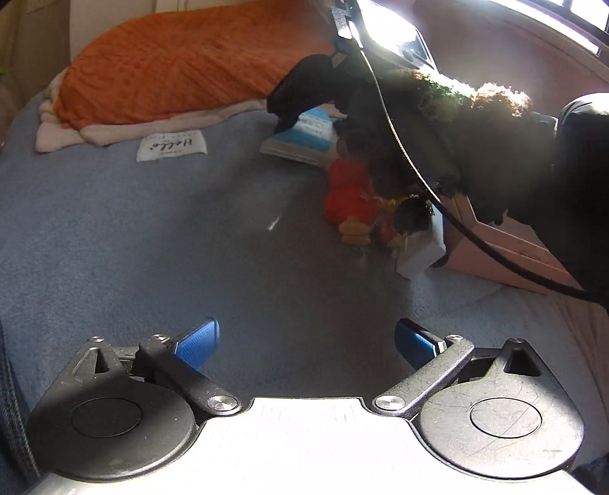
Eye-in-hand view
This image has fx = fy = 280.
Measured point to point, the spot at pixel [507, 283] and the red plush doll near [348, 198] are 8.7 inches apart.
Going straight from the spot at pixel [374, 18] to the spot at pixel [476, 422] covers 9.7 inches.
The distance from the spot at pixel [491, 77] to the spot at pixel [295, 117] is 17.5 inches.
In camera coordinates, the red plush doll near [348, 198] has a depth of 9.8 inches.
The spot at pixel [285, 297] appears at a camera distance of 8.4 inches.
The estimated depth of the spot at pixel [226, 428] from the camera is 2.0 inches.
